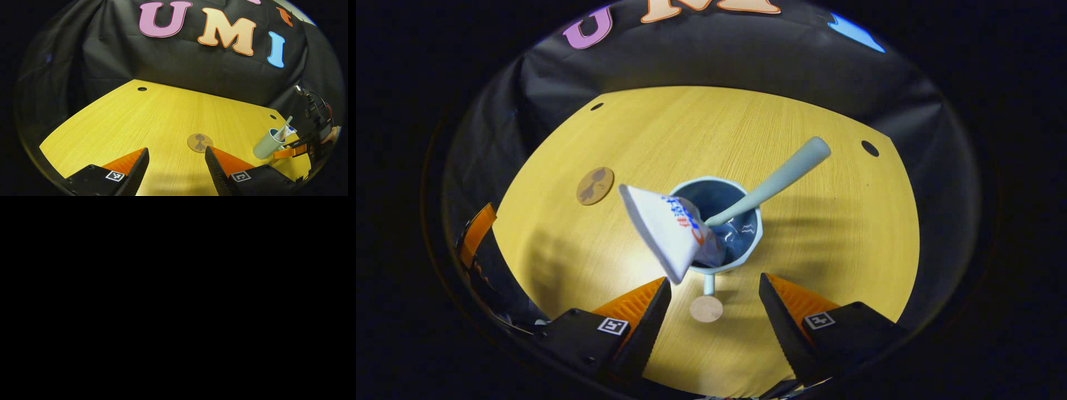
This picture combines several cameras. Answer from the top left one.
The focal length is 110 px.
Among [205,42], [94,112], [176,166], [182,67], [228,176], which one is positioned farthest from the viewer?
[182,67]

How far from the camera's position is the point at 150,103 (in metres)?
0.504

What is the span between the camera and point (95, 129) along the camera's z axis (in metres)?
0.282

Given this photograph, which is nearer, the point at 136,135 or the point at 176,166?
the point at 176,166

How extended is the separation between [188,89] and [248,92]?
42.7 cm

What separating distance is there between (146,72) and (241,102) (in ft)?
2.323

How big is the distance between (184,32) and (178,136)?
62.1 cm

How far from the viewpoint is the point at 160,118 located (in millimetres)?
406

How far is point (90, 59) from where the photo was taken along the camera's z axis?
632 millimetres

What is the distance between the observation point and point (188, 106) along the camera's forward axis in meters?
0.520

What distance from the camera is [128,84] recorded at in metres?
0.700

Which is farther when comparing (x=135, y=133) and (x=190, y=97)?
(x=190, y=97)

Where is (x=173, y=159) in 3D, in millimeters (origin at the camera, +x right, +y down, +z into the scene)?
(-3, 174, 243)

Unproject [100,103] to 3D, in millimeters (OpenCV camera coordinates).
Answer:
(-335, 25, 428)

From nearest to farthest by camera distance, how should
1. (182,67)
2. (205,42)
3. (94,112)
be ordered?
1. (94,112)
2. (205,42)
3. (182,67)

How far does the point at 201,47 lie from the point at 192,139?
56.6 cm

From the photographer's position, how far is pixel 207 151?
5.38 inches

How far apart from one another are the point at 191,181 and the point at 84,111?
47.0 cm

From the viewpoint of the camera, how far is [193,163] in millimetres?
234

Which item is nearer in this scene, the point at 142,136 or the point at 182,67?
the point at 142,136

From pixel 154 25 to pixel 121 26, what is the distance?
26.5 cm

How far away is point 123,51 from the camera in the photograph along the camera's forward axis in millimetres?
687

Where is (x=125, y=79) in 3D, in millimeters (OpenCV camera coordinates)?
(-359, -156, 756)
